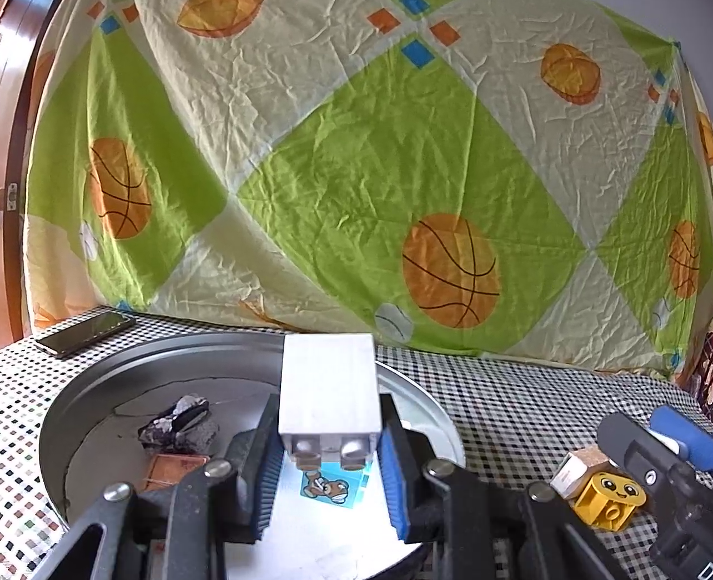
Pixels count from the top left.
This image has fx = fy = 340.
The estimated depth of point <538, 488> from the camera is 0.064 meters.
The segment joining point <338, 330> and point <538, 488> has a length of 0.446 meters.
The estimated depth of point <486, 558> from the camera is 0.046 meters.
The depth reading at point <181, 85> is 0.382 meters.
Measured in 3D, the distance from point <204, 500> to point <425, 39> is 0.539 meters.
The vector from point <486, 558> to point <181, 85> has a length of 0.560 meters.
